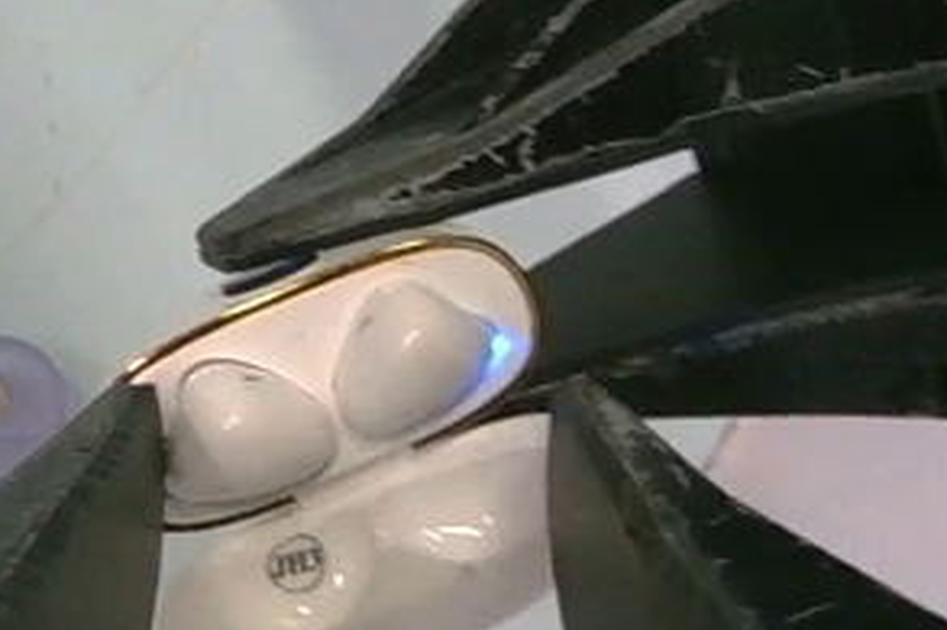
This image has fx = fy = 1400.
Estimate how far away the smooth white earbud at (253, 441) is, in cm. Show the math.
Real span ≈ 1.4 cm
Edges: (253, 366), (253, 495)
Span in pixels = 495 − 366 = 129 px
Depth = focal length × real span / span in pixels = 1400 × 1.4 / 129 = 15.2 cm
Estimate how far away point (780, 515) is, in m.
0.764
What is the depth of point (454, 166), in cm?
16.2
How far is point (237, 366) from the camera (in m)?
0.150
